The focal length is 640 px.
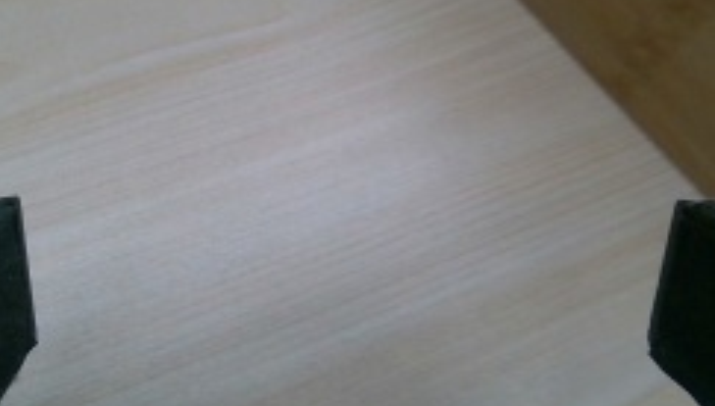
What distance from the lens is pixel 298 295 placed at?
5.26 inches

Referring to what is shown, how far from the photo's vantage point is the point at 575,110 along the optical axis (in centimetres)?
17.6

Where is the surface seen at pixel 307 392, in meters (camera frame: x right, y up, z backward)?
(-0.010, -0.036, -0.123)

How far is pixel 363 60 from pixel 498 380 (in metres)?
0.089

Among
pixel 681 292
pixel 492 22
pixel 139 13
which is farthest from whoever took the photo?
pixel 492 22

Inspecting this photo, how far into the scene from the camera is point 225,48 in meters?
0.168

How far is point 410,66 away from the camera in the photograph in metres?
0.175

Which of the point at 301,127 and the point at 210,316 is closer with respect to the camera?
the point at 210,316

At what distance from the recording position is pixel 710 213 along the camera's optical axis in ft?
0.276

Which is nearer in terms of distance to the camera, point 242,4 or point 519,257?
point 519,257

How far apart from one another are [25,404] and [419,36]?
0.135m

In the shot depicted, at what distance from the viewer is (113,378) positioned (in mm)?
118

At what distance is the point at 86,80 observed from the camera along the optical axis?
155 mm

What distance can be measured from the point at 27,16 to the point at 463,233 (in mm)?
128

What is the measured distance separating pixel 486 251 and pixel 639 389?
40 mm

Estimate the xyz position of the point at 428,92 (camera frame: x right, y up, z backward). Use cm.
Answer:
(1.8, 2.9, -17.1)

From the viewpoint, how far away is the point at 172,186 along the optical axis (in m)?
0.142

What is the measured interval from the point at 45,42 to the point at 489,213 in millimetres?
121

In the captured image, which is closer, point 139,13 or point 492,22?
point 139,13

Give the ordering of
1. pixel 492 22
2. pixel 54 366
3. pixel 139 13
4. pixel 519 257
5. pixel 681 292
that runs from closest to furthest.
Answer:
pixel 681 292
pixel 54 366
pixel 519 257
pixel 139 13
pixel 492 22

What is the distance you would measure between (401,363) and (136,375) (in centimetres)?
5.2

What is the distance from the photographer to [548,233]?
15.3 centimetres

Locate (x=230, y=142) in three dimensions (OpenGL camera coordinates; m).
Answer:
(-0.031, 0.015, -0.152)
